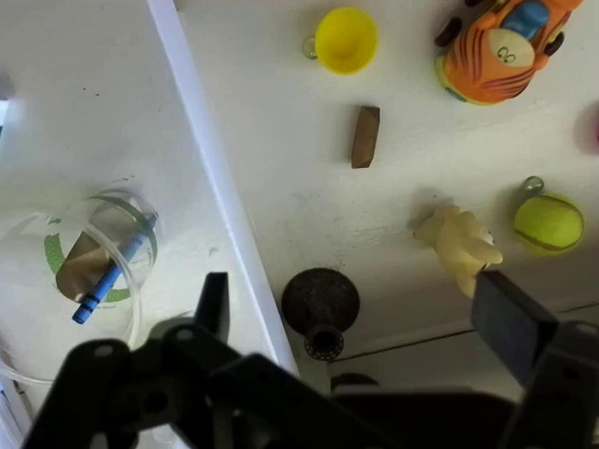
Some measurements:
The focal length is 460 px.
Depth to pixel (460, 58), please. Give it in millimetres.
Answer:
around 426 mm
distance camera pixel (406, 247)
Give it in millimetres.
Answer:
around 546 mm
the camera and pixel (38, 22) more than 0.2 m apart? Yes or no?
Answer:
yes
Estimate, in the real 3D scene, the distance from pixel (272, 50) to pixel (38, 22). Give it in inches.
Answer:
around 9.9 in
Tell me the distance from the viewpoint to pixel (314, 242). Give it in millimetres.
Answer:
around 544 mm
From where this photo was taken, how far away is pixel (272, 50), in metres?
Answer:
around 0.473 m
